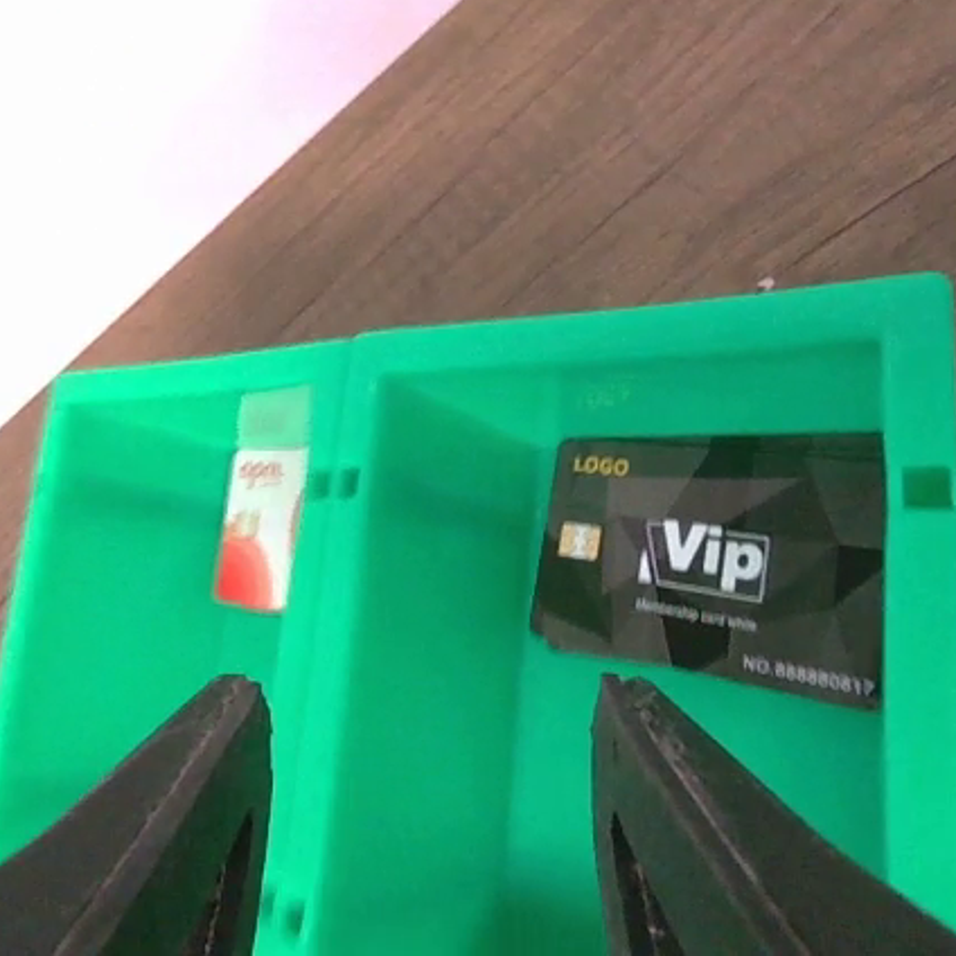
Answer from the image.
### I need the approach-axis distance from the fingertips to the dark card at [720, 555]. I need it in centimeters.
10.7cm

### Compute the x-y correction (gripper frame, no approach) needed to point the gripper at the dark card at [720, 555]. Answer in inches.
right: 2.8in, down: 1.9in

